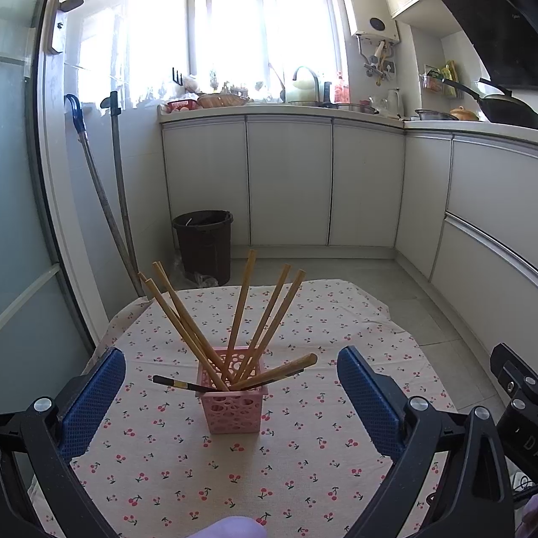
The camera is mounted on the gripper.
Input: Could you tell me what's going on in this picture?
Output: A two-jawed gripper faces a table with a floral cloth and a pink holder full of wooden sticks, in a kitchen with pale cabinets.
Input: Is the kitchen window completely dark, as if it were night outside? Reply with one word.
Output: No
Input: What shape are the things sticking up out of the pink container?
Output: Long, thin and straight
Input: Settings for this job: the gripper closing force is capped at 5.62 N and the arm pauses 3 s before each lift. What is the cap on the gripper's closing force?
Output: The closing force is capped at 5.62 N.
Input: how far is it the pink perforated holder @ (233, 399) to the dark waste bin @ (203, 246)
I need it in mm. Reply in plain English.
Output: Straight-line distance, the pink perforated holder @ (233, 399) to the dark waste bin @ (203, 246): 823 mm.
